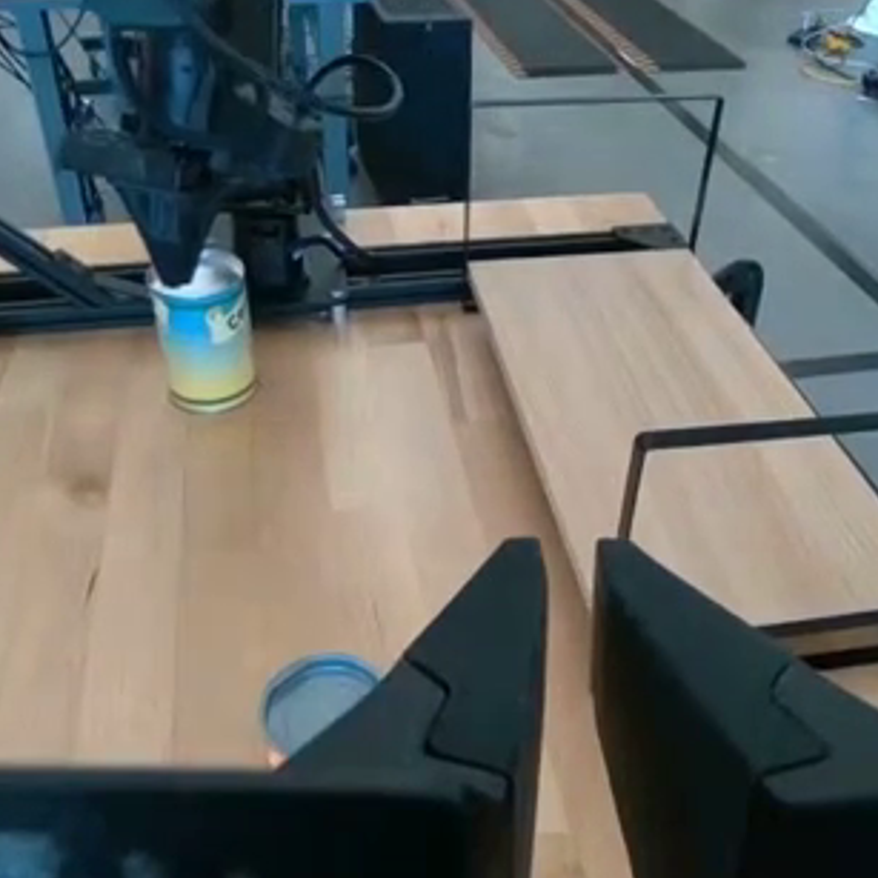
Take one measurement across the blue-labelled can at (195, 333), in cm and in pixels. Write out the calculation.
Actual size ~ 6.2 cm
Endpoints: (162, 339), (249, 324)
Size in pixels = sqrt((249 - 162)**2 + (339 - 324)**2) = 88 px
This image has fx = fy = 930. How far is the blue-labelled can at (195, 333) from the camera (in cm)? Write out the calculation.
Distance = focal length * actual size / size in pixels = 930 * 6.2 / 88 = 65.5 cm
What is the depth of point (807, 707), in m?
0.065
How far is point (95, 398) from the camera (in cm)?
69.3
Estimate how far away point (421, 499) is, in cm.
61.7
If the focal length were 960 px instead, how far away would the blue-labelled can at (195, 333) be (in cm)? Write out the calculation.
Distance = focal length * actual size / size in pixels = 960 * 6.2 / 88 = 67.6 cm
